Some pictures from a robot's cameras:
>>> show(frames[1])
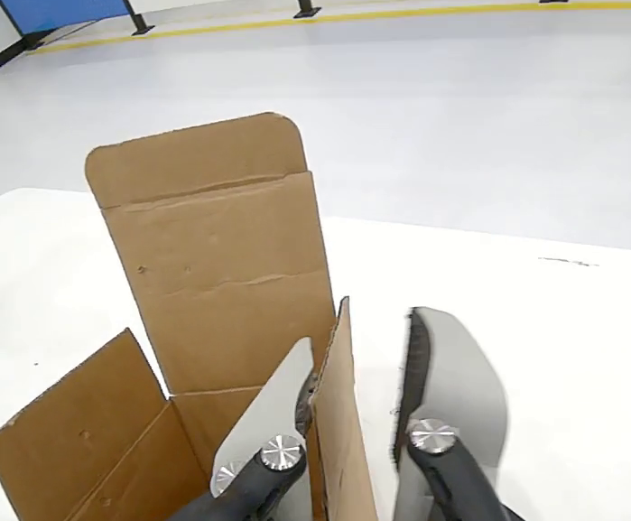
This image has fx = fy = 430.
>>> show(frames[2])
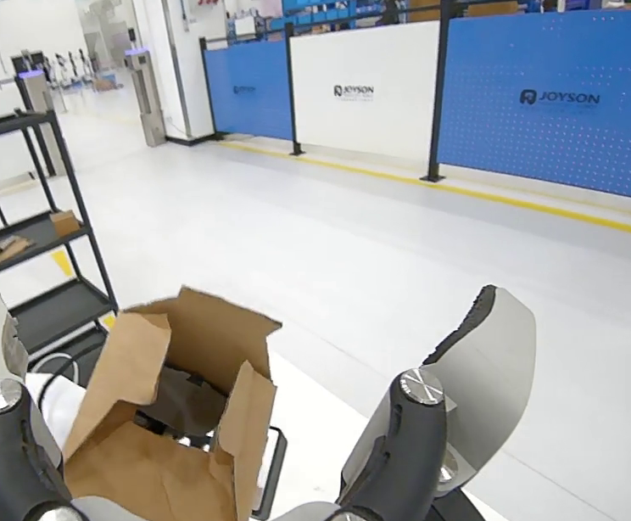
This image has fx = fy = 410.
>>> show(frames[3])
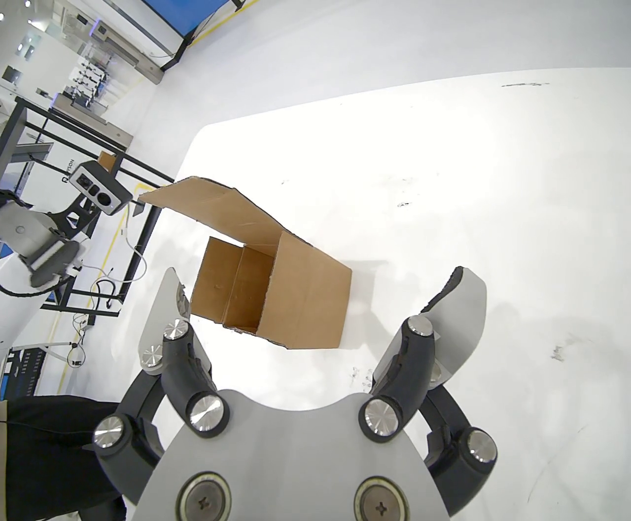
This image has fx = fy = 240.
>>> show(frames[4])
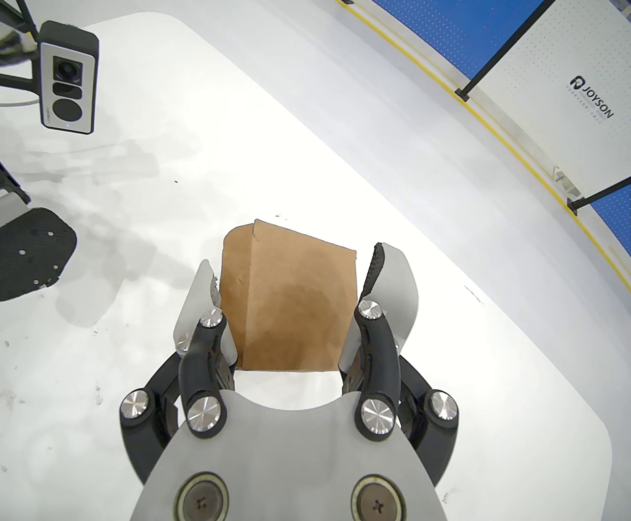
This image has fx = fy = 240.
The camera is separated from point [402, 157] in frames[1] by 1.5 meters.
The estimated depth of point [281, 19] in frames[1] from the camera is 2.7 meters.
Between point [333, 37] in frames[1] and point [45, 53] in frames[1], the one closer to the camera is point [333, 37] in frames[1].
